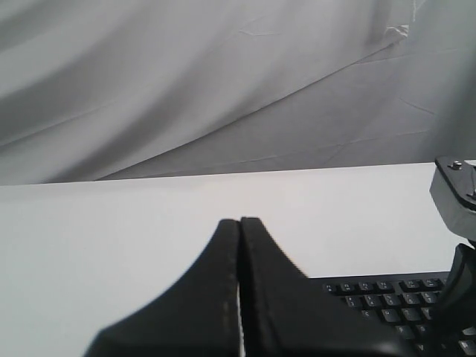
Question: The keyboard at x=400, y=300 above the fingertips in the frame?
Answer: No

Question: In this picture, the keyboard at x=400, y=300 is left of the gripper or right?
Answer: Right

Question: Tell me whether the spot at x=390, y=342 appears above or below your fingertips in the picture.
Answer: Below

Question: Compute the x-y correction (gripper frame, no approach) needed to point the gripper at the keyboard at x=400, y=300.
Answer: Right: 112 millimeters, down: 109 millimeters

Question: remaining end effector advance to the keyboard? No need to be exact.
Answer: Around 106 millimeters

